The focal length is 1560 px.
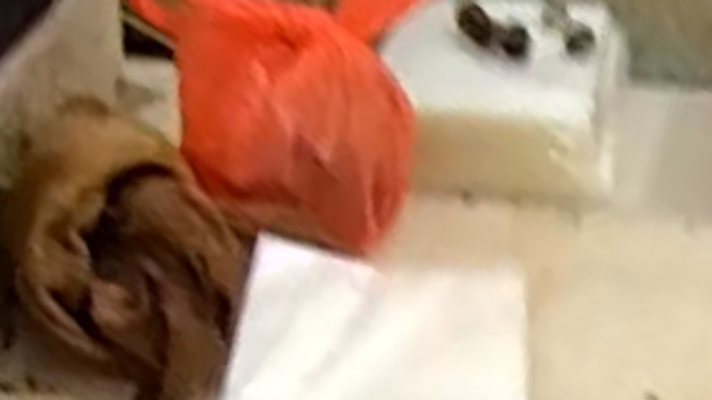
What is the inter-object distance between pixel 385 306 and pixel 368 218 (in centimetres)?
10.7

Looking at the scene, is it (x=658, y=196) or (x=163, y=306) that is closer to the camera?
(x=163, y=306)

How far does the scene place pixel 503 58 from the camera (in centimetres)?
106.9

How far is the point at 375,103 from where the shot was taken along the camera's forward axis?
935mm

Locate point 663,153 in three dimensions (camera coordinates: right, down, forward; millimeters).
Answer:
(207, -31, 1043)

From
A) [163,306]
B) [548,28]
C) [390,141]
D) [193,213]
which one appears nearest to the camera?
[163,306]

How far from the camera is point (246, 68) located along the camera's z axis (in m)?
0.915

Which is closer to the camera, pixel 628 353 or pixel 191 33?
pixel 628 353

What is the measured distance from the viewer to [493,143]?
0.989 metres

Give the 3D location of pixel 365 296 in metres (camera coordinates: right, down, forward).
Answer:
(0.005, 0.051, 0.831)

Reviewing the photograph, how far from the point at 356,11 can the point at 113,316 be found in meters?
0.250

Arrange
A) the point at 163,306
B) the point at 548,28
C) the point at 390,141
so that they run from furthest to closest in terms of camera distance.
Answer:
the point at 548,28
the point at 390,141
the point at 163,306

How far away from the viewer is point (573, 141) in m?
0.996

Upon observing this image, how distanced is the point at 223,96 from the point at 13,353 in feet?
0.626

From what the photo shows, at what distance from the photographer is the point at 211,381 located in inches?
30.36

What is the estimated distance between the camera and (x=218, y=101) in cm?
91.6

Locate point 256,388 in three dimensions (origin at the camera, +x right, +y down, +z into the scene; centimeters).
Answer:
(-4.8, 9.1, 75.4)

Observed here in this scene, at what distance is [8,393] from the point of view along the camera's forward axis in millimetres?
814

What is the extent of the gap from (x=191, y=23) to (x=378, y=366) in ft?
0.830

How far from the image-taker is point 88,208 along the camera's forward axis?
82.9 centimetres

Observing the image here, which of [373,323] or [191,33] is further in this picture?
[191,33]

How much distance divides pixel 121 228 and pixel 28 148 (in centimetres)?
12.3

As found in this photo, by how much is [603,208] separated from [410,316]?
223 mm
